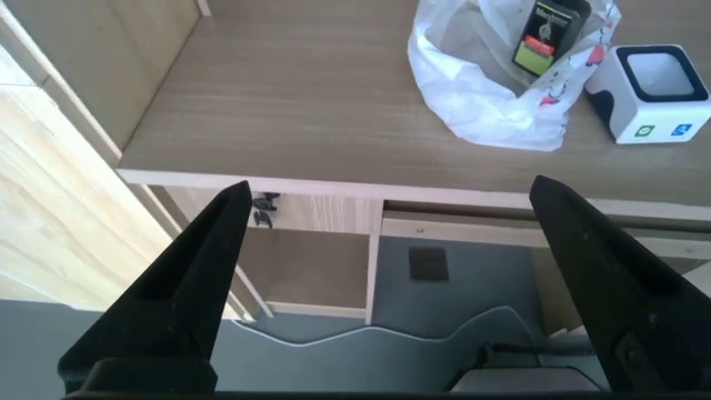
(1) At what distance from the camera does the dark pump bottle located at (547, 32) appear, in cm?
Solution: 46.3cm
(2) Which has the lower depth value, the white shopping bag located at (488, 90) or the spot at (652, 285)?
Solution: the spot at (652, 285)
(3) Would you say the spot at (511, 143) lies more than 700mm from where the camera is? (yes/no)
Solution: no
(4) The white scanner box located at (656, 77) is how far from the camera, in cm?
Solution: 42.5cm
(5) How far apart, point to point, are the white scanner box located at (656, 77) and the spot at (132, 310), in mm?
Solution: 558mm
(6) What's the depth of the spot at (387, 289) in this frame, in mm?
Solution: 1072mm
